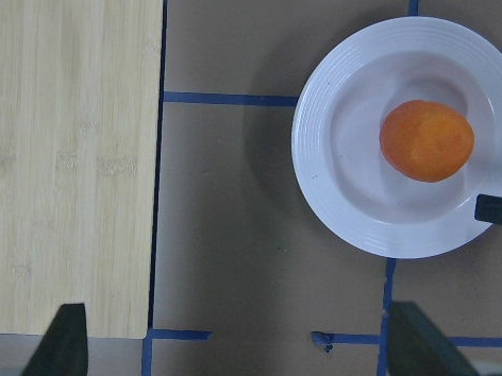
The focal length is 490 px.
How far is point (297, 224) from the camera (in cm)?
48.9
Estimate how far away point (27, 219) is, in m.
0.467
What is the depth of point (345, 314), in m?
0.499
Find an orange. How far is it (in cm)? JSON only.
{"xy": [427, 137], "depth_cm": 41.0}
